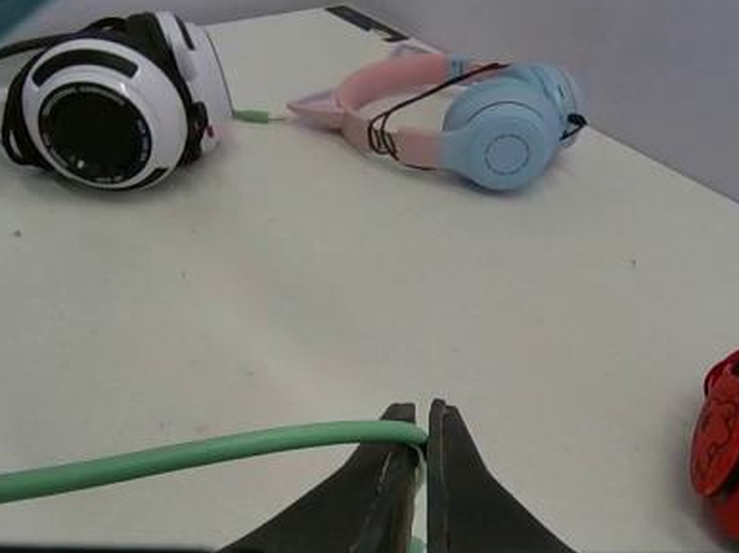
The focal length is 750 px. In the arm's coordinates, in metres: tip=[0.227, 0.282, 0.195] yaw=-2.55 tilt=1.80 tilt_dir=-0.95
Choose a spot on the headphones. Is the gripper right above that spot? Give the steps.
Headphones: at (517, 117)
Going straight down, the gripper lands: below the picture
Gap right in the picture ≈ 0.069 m
Gap up in the picture ≈ 0.422 m
Picture right, in the arm's axes = (cos(yaw), sin(yaw)) = (cos(-2.55), sin(-2.55)) = (-0.830, -0.558)
Picture up, in the arm's axes = (-sin(yaw), cos(yaw)) = (0.558, -0.830)
Move = gap right * picture right + gap up * picture up = 0.069 * (-0.830, -0.558) + 0.422 * (0.558, -0.830) = (0.178, -0.389) m
New position = tip + move = (0.227, 0.282) + (0.178, -0.389) = (0.405, -0.107) m
Distance to move = sqrt(0.178^2 + (-0.389)^2) = 0.428 m
Lined up (within 0.02 m)? 0.428 >= 0.02, so no
